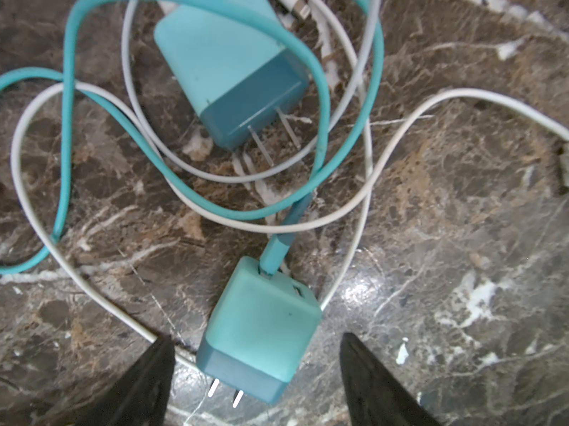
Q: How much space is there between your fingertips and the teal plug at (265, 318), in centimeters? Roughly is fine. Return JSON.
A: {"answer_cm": 1}
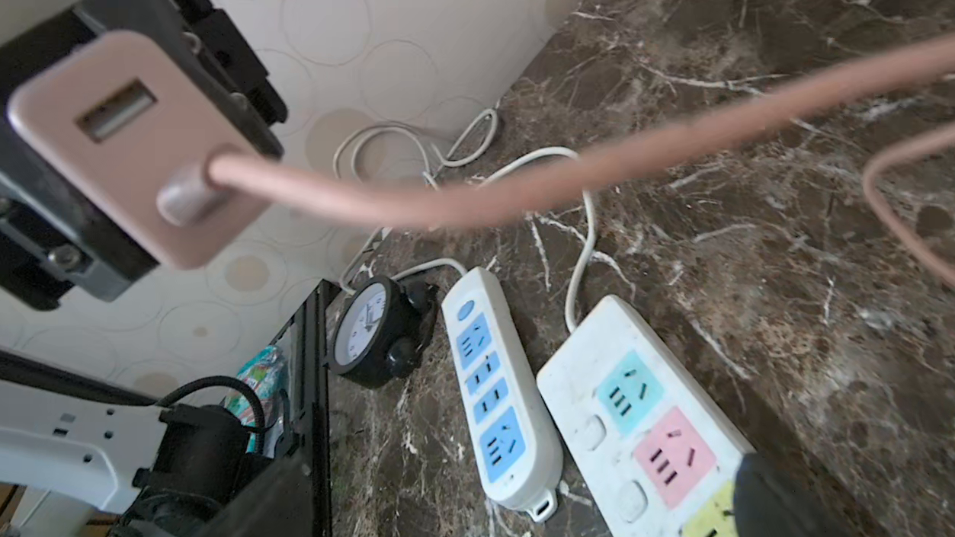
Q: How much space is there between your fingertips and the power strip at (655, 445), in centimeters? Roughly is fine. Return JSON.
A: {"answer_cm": 20}
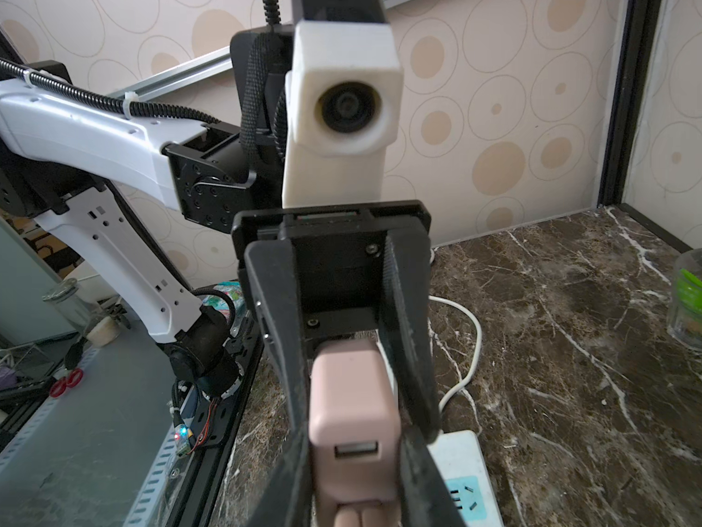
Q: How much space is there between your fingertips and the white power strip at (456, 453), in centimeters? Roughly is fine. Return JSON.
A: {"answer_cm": 29}
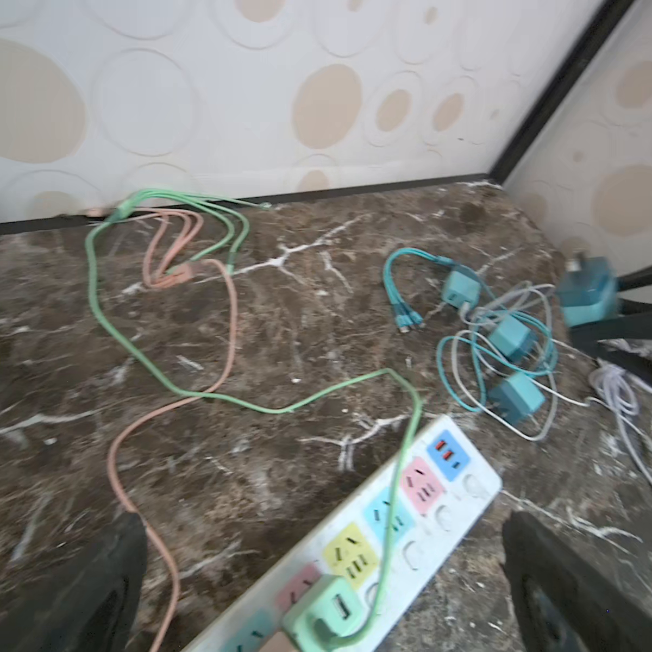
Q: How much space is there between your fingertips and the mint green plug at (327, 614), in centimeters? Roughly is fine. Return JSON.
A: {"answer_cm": 16}
